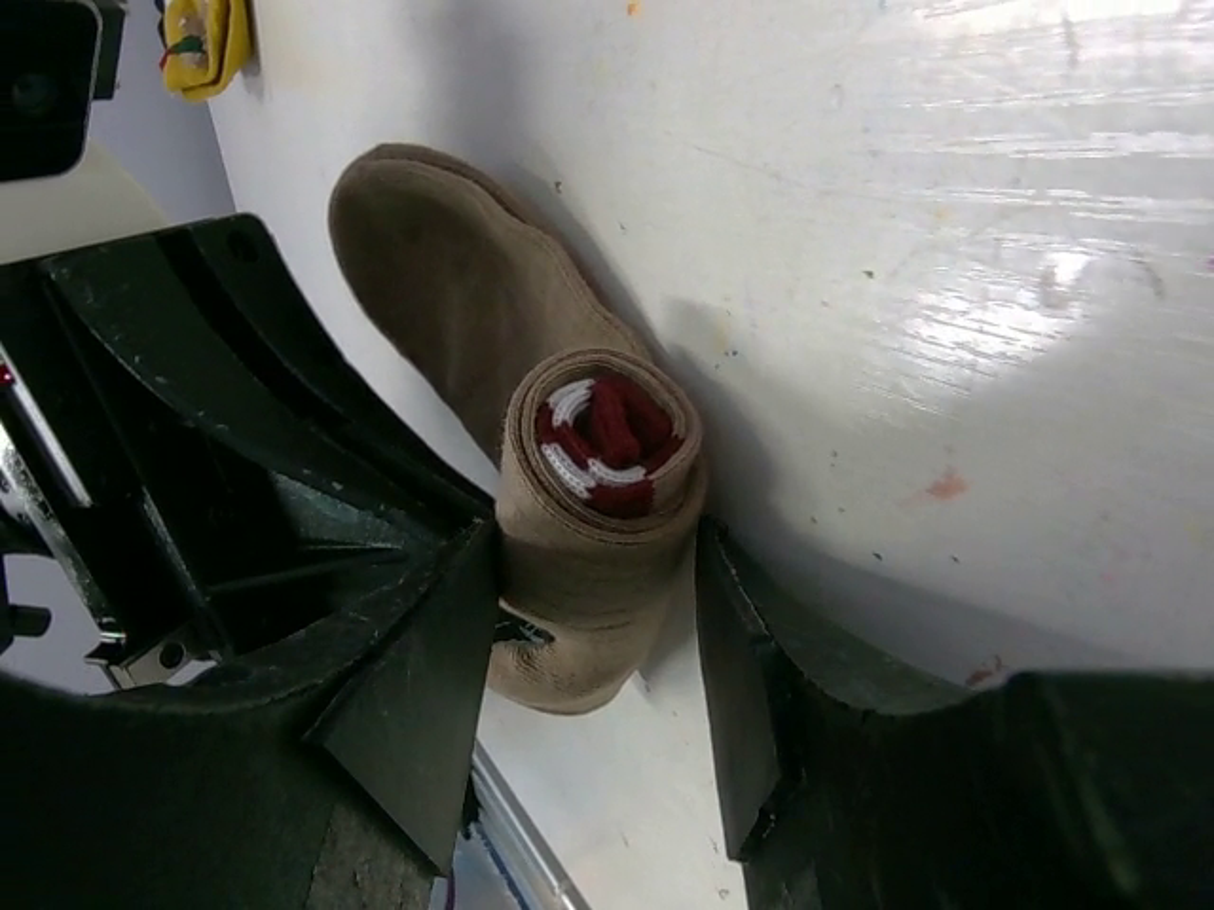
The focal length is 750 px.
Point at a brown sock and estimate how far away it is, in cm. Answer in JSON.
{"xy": [452, 266], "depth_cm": 19.1}
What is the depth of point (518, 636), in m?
0.165
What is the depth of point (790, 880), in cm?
7.4
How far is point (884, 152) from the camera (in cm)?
9.3
